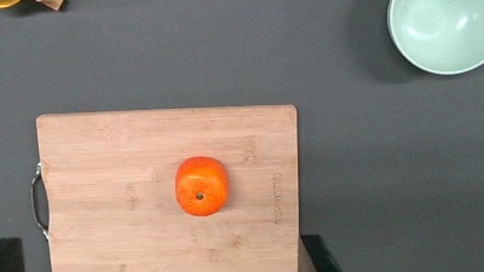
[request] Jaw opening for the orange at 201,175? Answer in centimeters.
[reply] Just about 6.0cm.
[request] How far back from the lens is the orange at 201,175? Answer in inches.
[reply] About 21.3in from the camera.
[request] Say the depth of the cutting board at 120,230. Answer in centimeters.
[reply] About 61.6cm from the camera.
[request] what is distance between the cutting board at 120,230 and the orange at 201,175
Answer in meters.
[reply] About 0.155m apart.
